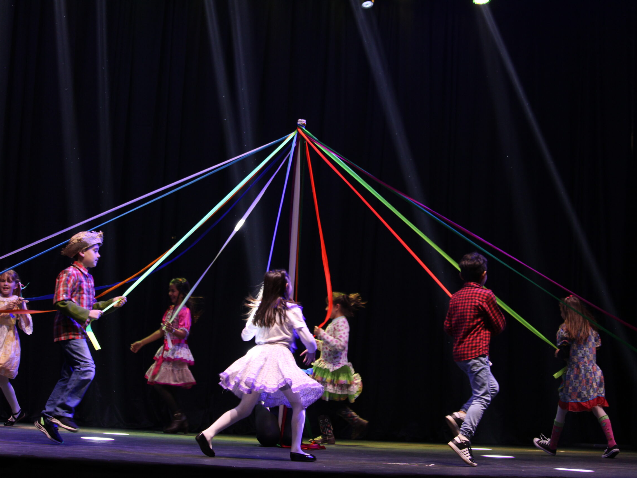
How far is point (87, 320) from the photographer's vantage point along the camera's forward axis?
4.32m

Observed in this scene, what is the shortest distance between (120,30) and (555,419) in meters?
6.15

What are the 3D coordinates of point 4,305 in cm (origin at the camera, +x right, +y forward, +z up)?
(-293, 585, -62)

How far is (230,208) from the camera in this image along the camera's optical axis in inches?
239

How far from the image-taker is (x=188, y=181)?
7101mm

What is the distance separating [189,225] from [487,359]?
3852 millimetres

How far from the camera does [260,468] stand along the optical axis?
10.8 ft

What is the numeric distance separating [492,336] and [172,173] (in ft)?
12.6

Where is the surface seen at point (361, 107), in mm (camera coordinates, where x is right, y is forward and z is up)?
(505, 7291, 1535)

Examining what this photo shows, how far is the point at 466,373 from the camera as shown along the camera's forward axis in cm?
442

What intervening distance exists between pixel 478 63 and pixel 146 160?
159 inches

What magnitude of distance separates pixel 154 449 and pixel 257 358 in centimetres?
112

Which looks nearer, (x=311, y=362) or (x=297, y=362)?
(x=311, y=362)

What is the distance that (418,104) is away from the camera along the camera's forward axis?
7.34 m

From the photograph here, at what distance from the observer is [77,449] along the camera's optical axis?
12.8 ft

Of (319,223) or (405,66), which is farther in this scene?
(405,66)

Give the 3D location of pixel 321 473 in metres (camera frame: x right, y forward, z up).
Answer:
(0.02, 3.24, -1.21)

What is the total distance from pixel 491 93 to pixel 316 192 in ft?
7.90

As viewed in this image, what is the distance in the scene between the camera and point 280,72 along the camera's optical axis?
23.9 ft

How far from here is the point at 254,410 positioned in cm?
627
